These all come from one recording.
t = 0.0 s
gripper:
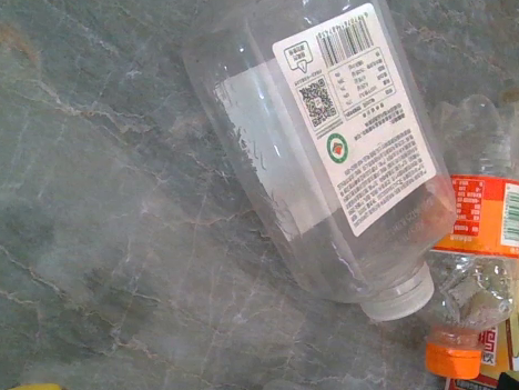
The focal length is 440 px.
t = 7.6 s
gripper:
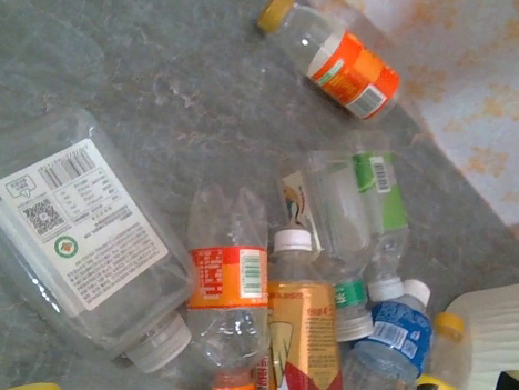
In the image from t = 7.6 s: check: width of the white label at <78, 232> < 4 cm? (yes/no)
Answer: no
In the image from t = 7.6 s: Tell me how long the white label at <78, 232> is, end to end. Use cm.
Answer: close to 8.4 cm
